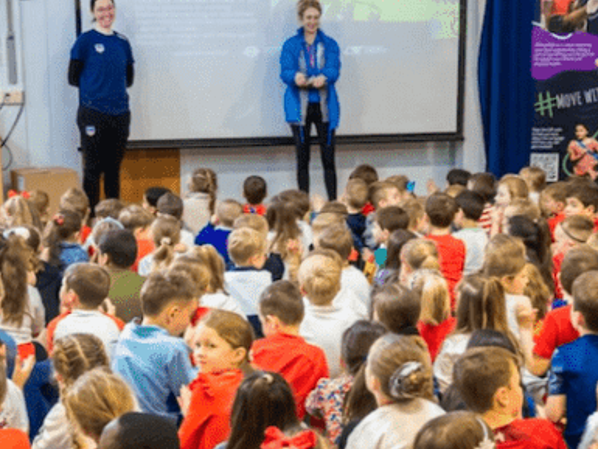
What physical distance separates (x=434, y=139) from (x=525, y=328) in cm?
533

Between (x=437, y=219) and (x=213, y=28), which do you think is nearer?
(x=437, y=219)

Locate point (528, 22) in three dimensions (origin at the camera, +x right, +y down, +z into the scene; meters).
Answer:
(1.88, -1.65, 9.07)

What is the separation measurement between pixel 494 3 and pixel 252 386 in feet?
23.2

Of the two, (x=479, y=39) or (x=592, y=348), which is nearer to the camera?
(x=592, y=348)

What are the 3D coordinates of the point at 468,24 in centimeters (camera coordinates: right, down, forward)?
(138, -164, 903)

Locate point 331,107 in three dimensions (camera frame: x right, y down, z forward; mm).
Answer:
(242, -866, 8189)

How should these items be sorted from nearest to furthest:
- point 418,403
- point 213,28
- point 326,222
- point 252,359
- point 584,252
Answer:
1. point 418,403
2. point 252,359
3. point 584,252
4. point 326,222
5. point 213,28

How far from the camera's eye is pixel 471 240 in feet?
16.3

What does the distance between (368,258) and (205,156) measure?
341cm

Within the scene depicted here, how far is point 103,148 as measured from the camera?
775 centimetres

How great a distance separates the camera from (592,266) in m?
3.89

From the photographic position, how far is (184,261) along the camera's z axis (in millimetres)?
3803

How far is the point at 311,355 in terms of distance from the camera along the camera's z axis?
324 centimetres

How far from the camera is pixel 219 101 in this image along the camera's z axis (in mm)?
8401

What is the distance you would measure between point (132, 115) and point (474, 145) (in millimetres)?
2914

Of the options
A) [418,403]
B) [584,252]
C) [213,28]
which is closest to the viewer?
[418,403]

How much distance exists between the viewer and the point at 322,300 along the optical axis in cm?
373

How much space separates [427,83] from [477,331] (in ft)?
19.2

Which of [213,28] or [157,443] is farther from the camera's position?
[213,28]

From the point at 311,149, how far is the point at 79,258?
4347 mm

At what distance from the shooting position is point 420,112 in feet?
29.2

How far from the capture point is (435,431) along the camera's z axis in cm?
220
